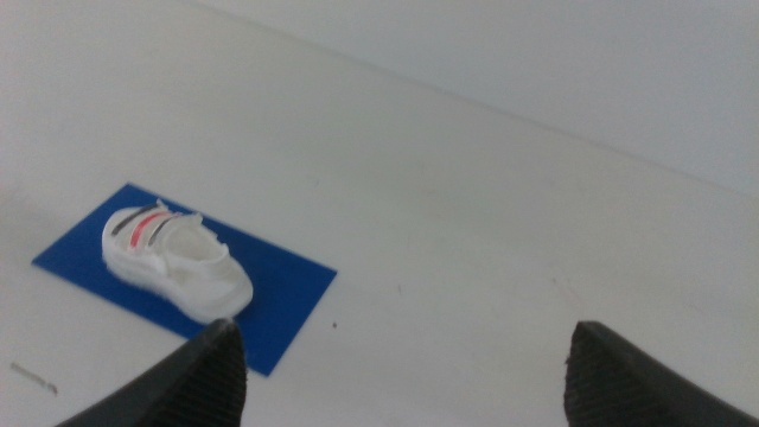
With respect to the gripper tips, the lateral displacement of the shoe at <164, 254> is 14.7 cm to the left.
Relative to the camera, the shoe at <164, 254> sits at a depth of 35.3 cm.
